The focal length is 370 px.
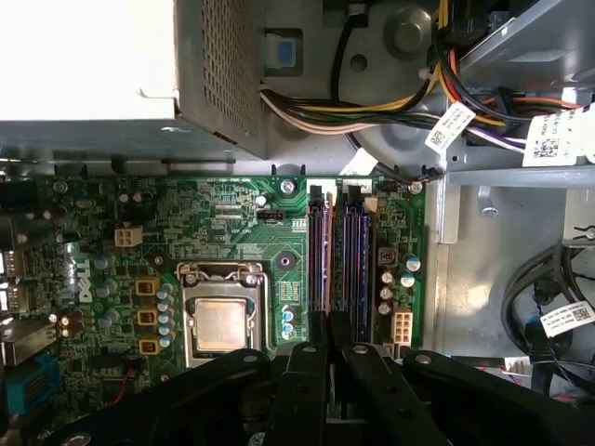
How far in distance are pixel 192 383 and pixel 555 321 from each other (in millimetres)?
193

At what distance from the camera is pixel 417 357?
0.11m

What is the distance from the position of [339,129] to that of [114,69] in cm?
15.2

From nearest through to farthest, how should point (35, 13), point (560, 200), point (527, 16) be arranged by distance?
point (35, 13) < point (527, 16) < point (560, 200)

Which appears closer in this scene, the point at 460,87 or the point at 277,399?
the point at 277,399

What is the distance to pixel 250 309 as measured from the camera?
0.707 feet

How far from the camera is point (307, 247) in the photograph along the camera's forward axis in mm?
207

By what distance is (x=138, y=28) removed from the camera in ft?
0.21

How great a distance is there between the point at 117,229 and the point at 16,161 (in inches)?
2.74

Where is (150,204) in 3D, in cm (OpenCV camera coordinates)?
(-8.6, -1.3, 21.3)

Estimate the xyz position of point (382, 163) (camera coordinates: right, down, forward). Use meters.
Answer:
(0.047, -0.036, 0.206)

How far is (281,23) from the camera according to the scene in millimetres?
208

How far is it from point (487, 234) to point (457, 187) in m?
0.04

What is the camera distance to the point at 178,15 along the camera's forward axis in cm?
6.5

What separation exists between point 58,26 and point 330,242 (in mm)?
154

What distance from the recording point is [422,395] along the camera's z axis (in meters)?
0.10

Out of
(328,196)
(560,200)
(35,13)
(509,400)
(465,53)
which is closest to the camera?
(35,13)

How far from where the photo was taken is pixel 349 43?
8.23 inches

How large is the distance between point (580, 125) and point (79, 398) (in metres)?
0.29

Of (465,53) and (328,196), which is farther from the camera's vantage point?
(328,196)

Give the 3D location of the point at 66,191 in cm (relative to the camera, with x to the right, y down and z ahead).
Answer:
(-13.5, -2.1, 21.3)

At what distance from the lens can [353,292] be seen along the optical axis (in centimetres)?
20.3

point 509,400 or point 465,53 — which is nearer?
point 509,400
